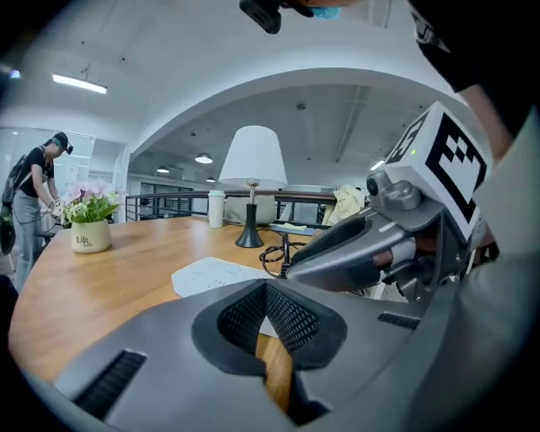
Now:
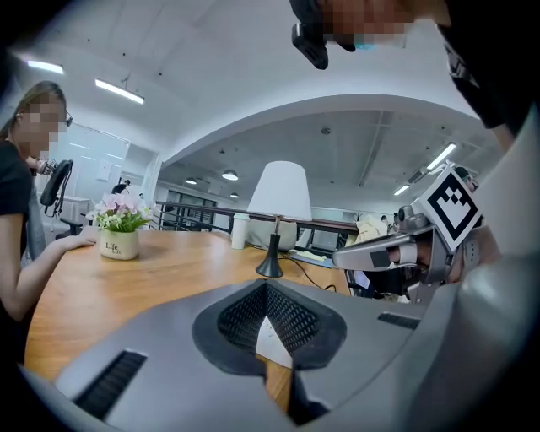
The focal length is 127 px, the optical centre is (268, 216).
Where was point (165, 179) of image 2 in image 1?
[136, 171]
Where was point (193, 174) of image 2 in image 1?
[165, 162]
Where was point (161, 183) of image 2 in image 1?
[132, 176]
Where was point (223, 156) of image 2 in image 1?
[194, 139]
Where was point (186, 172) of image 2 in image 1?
[157, 161]
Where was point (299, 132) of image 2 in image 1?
[274, 109]
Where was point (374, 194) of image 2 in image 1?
[350, 169]
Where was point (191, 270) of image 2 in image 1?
[168, 251]
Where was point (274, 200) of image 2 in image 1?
[246, 165]
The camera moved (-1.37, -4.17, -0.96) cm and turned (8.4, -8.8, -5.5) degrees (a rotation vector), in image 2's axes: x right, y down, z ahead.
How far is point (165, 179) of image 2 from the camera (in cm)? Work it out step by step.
Same point in image 1: (136, 171)
Lens distortion: too large to triangulate
Depth by eye ≈ 441.5 cm
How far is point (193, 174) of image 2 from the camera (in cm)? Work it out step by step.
Same point in image 1: (165, 162)
Lens distortion: too large to triangulate
Depth by eye ≈ 512.5 cm
